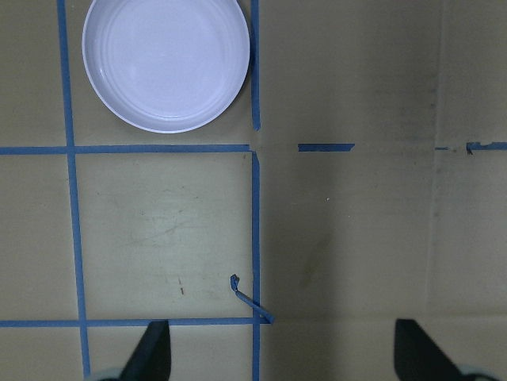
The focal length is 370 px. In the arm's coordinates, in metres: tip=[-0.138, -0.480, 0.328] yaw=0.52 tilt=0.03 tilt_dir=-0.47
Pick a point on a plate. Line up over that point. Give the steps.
Plate: pixel (166, 61)
Going straight down, the gripper lands at: (260, 202)
Gap right in the picture ≈ -0.117 m
Gap up in the picture ≈ 0.181 m
Picture right, in the arm's axes = (cos(yaw), sin(yaw)) = (cos(0.52), sin(0.52)) = (0.868, 0.497)
Picture up, in the arm's axes = (-sin(yaw), cos(yaw)) = (-0.497, 0.868)
Move = gap right · picture right + gap up · picture up = -0.117 · (0.868, 0.497) + 0.181 · (-0.497, 0.868) = (-0.192, 0.099) m
Goal = tip + move = (-0.138, -0.480) + (-0.192, 0.099) = (-0.330, -0.381) m
Distance to move = √((-0.192)² + 0.099²) = 0.216 m
Lined up before moving (within 0.02 m)? 0.216 ≥ 0.02, so no
